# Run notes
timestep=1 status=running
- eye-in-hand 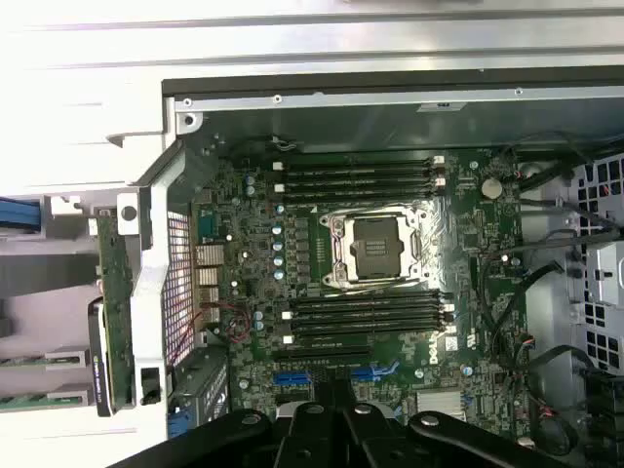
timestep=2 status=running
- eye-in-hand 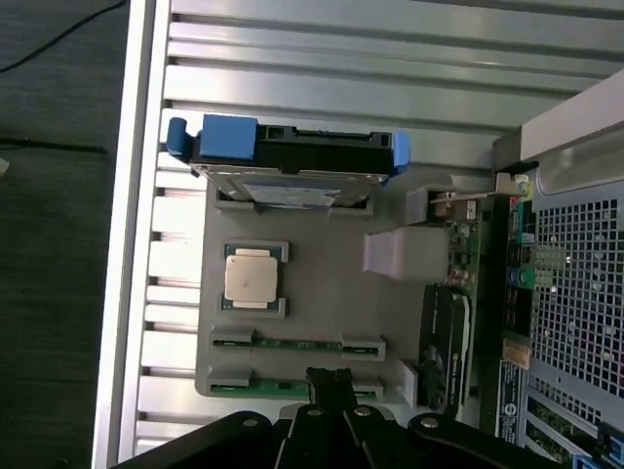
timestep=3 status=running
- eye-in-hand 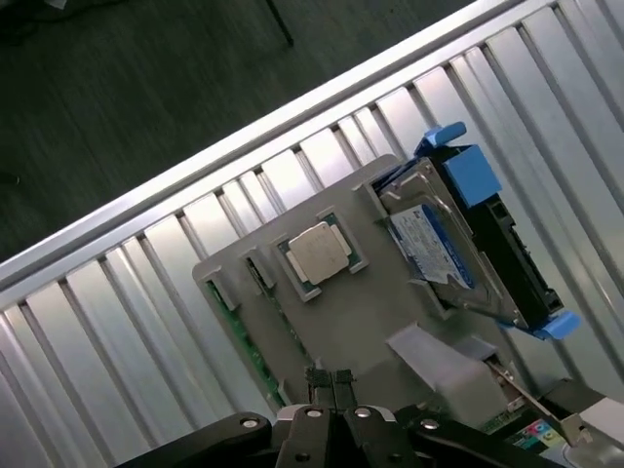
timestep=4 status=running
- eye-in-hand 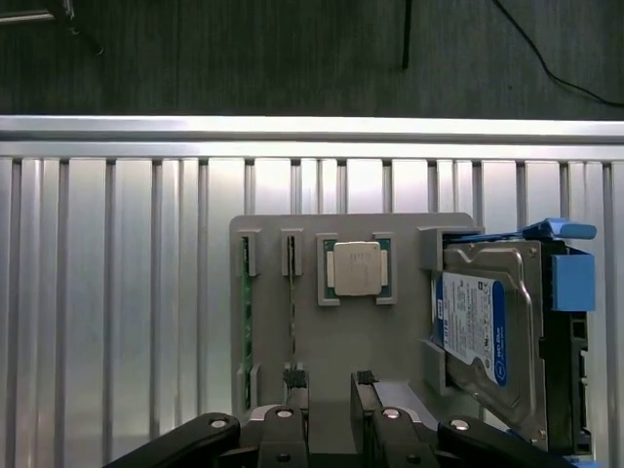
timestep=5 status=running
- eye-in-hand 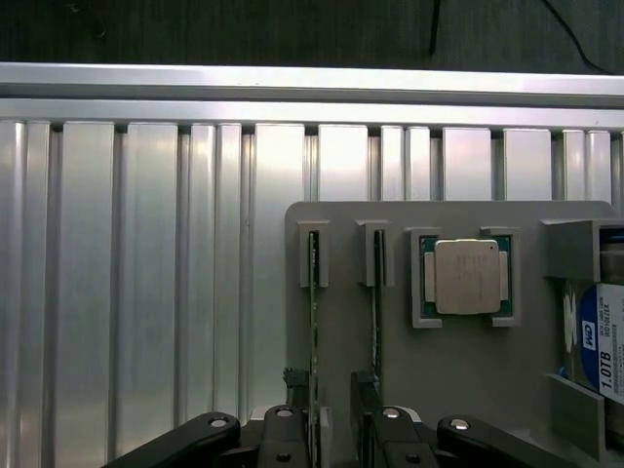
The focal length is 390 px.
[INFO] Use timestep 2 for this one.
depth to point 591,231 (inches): 9
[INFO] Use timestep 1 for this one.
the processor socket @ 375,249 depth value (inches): 14
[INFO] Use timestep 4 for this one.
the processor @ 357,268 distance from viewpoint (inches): 12
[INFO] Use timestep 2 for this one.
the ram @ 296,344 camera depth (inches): 13
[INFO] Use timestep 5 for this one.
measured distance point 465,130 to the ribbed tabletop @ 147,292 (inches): 9
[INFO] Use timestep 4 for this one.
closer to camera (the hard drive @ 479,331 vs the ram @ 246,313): hard drive
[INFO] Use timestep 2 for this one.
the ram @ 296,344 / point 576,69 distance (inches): 14
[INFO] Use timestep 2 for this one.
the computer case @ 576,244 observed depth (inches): 10
